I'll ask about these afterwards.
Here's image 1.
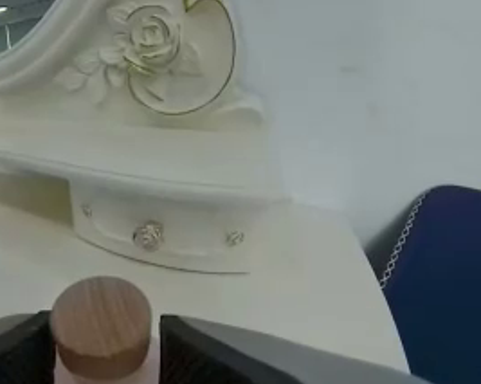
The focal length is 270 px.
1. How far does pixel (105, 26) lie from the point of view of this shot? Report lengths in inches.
It's roughly 9.6 in from the lens.
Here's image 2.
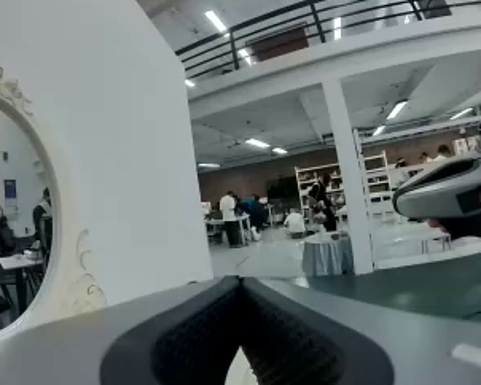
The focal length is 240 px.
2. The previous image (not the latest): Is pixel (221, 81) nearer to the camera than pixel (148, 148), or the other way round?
Pixel (148, 148) sits closer.
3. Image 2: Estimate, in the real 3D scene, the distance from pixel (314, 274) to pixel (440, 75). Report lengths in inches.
Roughly 126.4 in.
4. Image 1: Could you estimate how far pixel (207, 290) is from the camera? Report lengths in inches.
It's about 9.1 in away.
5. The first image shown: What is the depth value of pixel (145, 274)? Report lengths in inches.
Around 8.9 in.
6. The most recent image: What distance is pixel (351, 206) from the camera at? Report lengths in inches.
Roughly 101.4 in.
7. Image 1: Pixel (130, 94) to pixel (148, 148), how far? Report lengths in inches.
It comes to 3.6 in.
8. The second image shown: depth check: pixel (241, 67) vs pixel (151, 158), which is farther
I'd go with pixel (241, 67).
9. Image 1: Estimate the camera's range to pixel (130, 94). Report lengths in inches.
The camera is 11.0 in from pixel (130, 94).
